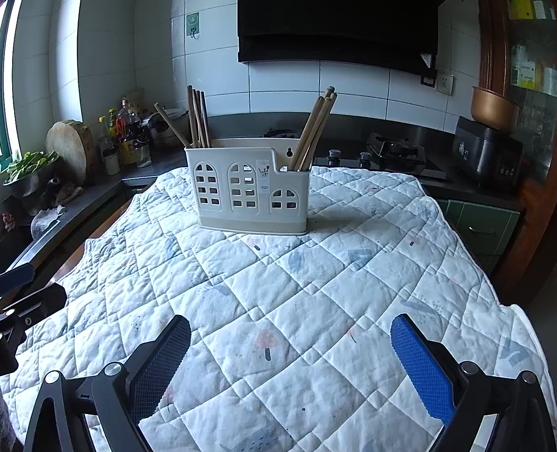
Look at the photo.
what's the real distance the stove near (395, 152) to the black cooker near (488, 151)
Measure in inches. Number only. 14.6
What's the distance from my viewpoint to the stove near (395, 152)? Measure in inches. Number only. 33.0
Does the camera see pixel (286, 258) from a shorter distance than pixel (416, 110)? Yes or no? Yes.
What's the distance from my viewpoint to the black cooker near (488, 151)? Measure in inches. Number only. 24.4
how far away is pixel (383, 414) from pixel (464, 159)
Measure in inches. Number only. 38.0
Is pixel (232, 93) in excess of 90 inches from the lens? Yes or no? No.
